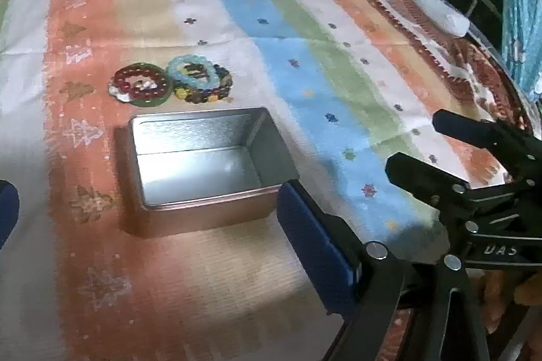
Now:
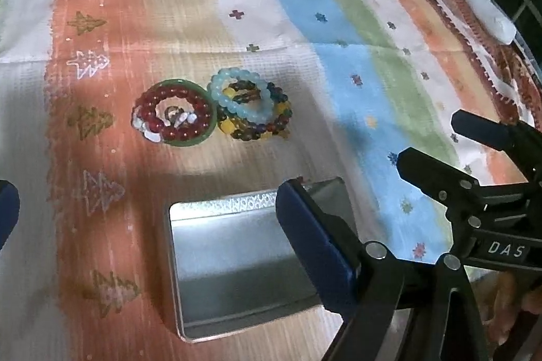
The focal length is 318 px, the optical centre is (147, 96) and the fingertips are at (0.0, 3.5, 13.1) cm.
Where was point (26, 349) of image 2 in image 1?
[18, 254]
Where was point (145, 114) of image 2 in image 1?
[117, 84]
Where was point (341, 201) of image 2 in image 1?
[271, 132]
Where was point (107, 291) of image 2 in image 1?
[88, 200]
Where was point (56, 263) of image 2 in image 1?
[48, 181]
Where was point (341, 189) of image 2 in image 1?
[270, 123]
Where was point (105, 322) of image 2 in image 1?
[87, 227]
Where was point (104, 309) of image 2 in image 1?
[86, 216]
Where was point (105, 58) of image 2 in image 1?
[88, 50]
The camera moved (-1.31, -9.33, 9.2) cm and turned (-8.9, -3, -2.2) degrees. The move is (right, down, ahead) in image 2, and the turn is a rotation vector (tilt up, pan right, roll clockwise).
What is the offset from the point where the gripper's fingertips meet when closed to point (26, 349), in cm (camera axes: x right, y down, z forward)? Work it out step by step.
Match in image 1: (18, 254)
Lens distortion: too large to triangulate
Estimated depth ≈ 16.7 cm
Right of the camera ≈ -9.1 cm
Down from the camera ≈ 18.9 cm
Offset = (right, down, depth) - fingertips = (-9.1, 18.9, 16.7) - (0.0, 3.5, 13.1) = (-9.1, 15.4, 3.6) cm
Would closing now pinch that exact spot? no
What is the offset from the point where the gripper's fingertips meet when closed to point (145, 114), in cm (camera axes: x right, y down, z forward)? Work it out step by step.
Match in image 1: (117, 84)
Lens distortion: small
With the camera's turn undone = (117, 84) rotated by (8.9, 3, 2.2) degrees = (135, 33)
Shift in y = 33 - 114 = -81 px
Pixels from centre = 33 - 96 = -63 px
Depth = (focal length × move down - pixels from centre × move ahead) / shift = (318 × (-9.33) - (-63) × 9.2) / (-81) = (-2966.94 - (-579.6)) / (-81) = -2387.34 / (-81) = 29.5 cm
Right of the camera = (x - centre x) × depth / focal length = (145 - 147) × 29.5 / 318 = -0.2 cm
Down from the camera = (y - centre y) × depth / focal length = (114 - 96) × 29.5 / 318 = 1.7 cm
Offset = (right, down, depth) - fingertips = (-0.2, 1.7, 29.5) - (0.0, 3.5, 13.1) = (-0.2, -1.8, 16.4) cm
Would closing now pinch that exact spot? no
